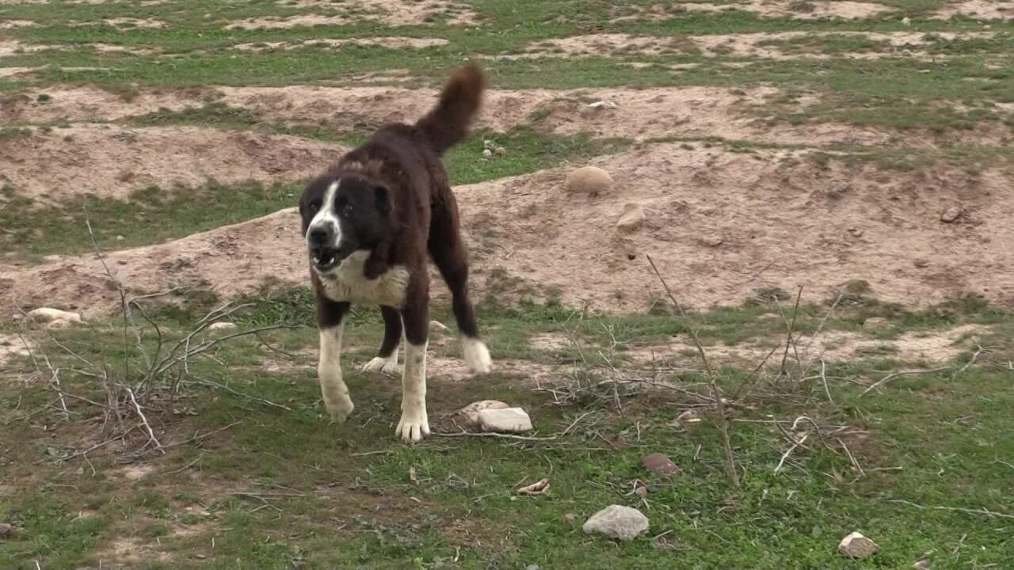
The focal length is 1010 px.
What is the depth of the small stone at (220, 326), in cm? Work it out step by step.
Edge pixels: (208, 327), (237, 326)
Physical size: about 27.4 cm
Size in pixels = sqrt((237 - 208)^2 + (327 - 326)^2) = 29 px
Distance from the camera = focal length * physical size / size in pixels = 1010 * 27.4 / 29 = 954.3 cm
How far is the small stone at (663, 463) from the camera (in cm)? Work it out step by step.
Edge pixels: (643, 466), (678, 466)
Physical size: about 20.0 cm
Size in pixels = 678 - 643 = 35 px
Distance from the camera = focal length * physical size / size in pixels = 1010 * 20.0 / 35 = 577.1 cm
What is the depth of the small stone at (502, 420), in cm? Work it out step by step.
Edge pixels: (477, 421), (530, 419)
Physical size: about 33.1 cm
Size in pixels = sqrt((530 - 477)^2 + (421 - 419)^2) = 53 px
Distance from the camera = focal length * physical size / size in pixels = 1010 * 33.1 / 53 = 630.8 cm
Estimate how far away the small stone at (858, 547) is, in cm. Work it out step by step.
Edge pixels: (837, 546), (878, 546)
Physical size: about 20.1 cm
Size in pixels = 878 - 837 = 41 px
Distance from the camera = focal length * physical size / size in pixels = 1010 * 20.1 / 41 = 495.1 cm
